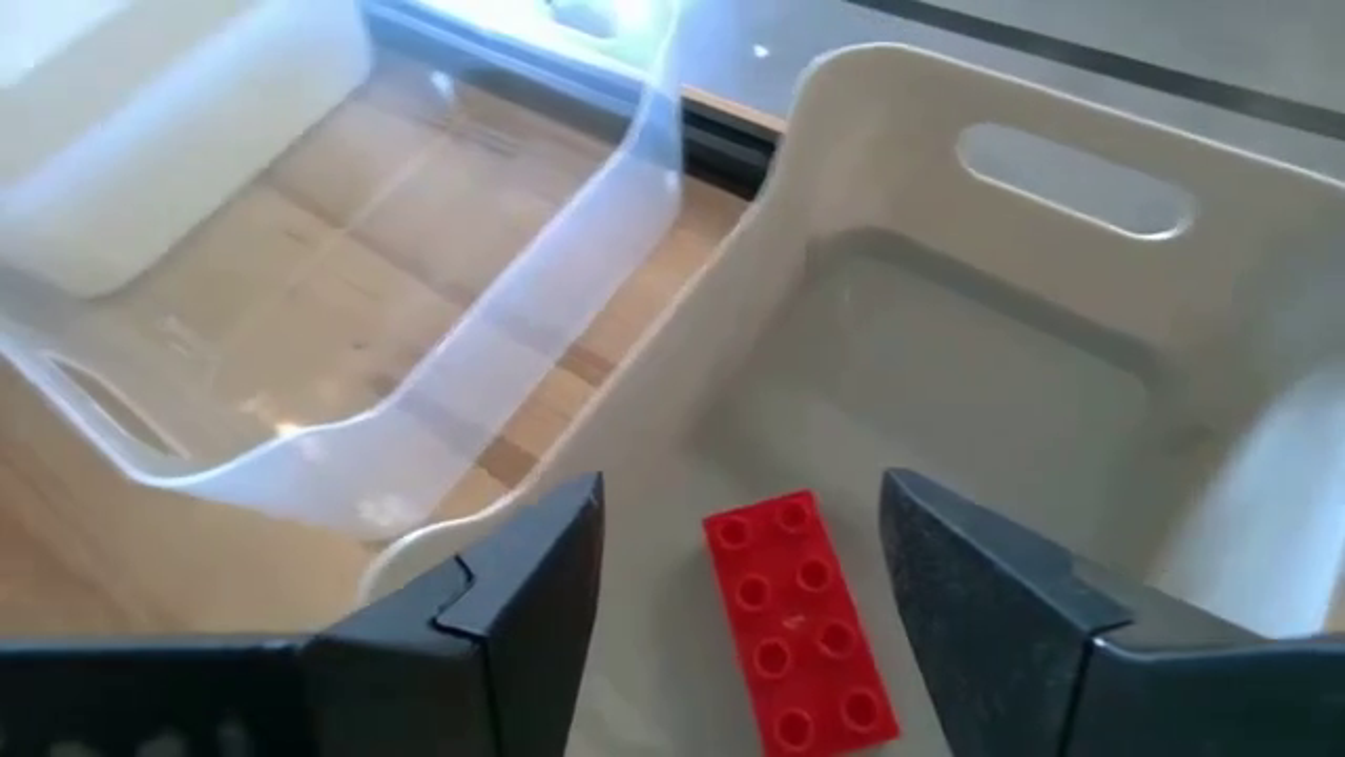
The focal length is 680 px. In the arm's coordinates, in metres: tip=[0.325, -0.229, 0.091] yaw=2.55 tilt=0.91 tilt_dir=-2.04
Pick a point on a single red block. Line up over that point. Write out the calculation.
Single red block: at (795, 619)
Going straight down, the gripper lands at: (772, 590)
Offset right in the picture: about 0.005 m
Offset up in the picture: about -0.006 m
Picture right, in the arm's axes = (cos(yaw), sin(yaw)) = (cos(2.55), sin(2.55)) = (-0.830, 0.558)
Picture up, in the arm's axes = (-sin(yaw), cos(yaw)) = (-0.558, -0.830)
Move = offset right * picture right + offset up * picture up = 0.005 * (-0.830, 0.558) + (-0.006) * (-0.558, -0.830) = (-0.001, 0.008) m
New position = tip + move = (0.325, -0.229) + (-0.001, 0.008) = (0.324, -0.221) m
Distance to move = sqrt((-0.001)^2 + 0.008^2) = 0.008 m
Lined up already (within 0.02 m)? 0.008 < 0.02, so yes
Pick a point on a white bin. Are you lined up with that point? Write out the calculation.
White bin: at (1053, 400)
Going straight down, the gripper lands at: (772, 590)
Offset right in the picture: about 0.089 m
Offset up in the picture: about 0.062 m
Picture right, in the arm's axes = (cos(yaw), sin(yaw)) = (cos(2.55), sin(2.55)) = (-0.830, 0.558)
Picture up, in the arm's axes = (-sin(yaw), cos(yaw)) = (-0.558, -0.830)
Move = offset right * picture right + offset up * picture up = 0.089 * (-0.830, 0.558) + 0.062 * (-0.558, -0.830) = (-0.108, -0.002) m
New position = tip + move = (0.325, -0.229) + (-0.108, -0.002) = (0.217, -0.231) m
Distance to move = sqrt((-0.108)^2 + (-0.002)^2) = 0.108 m
Lined up (within 0.02 m)? 0.108 >= 0.02, so no
